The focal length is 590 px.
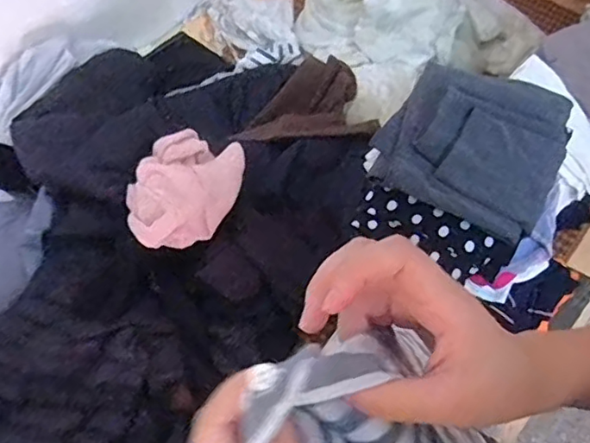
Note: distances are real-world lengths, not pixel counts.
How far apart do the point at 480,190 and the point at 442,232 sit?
7.6 cm

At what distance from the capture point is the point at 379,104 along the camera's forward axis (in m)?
1.21

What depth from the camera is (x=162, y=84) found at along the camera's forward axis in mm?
1279

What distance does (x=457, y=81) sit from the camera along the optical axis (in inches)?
32.50

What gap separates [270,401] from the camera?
0.24m

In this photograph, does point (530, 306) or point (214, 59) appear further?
point (214, 59)

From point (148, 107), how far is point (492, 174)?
2.299 feet

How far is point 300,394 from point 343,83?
1064 mm

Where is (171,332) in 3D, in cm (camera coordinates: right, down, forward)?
(-18.8, 17.3, 96.9)

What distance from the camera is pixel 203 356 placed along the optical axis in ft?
3.21

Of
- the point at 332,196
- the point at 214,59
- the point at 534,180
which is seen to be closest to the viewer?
the point at 534,180

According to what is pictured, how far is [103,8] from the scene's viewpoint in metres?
1.33

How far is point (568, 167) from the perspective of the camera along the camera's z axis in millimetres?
933

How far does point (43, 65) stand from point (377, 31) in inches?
26.66

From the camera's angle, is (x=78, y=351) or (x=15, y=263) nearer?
(x=78, y=351)

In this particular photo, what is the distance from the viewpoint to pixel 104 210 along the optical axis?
1.05 m

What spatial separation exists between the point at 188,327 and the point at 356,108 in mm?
553

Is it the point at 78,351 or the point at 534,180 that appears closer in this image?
the point at 534,180

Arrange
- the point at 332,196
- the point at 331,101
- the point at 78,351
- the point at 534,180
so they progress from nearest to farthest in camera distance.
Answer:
the point at 534,180, the point at 78,351, the point at 332,196, the point at 331,101

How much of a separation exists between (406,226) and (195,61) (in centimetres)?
78.1

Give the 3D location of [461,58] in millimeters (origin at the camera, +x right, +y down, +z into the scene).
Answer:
(364, -358, 1261)

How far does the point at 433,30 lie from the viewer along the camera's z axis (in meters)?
1.23

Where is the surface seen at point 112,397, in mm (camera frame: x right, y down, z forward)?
(-258, 255, 910)
